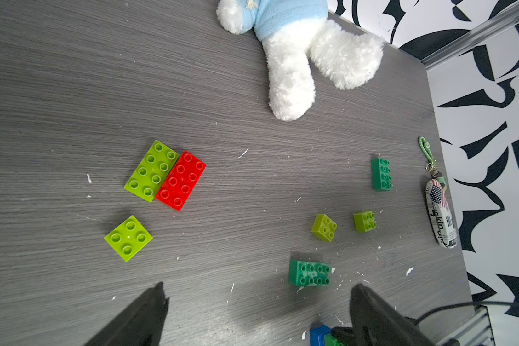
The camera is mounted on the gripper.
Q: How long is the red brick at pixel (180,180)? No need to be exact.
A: It measures roughly 63 mm.
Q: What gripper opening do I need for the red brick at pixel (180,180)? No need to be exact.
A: 32 mm, roughly.
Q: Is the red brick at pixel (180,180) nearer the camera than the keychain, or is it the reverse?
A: That would be the red brick.
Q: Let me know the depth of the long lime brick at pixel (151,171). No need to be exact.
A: 243 mm from the camera.
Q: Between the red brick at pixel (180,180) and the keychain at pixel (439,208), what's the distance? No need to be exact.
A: 614 mm
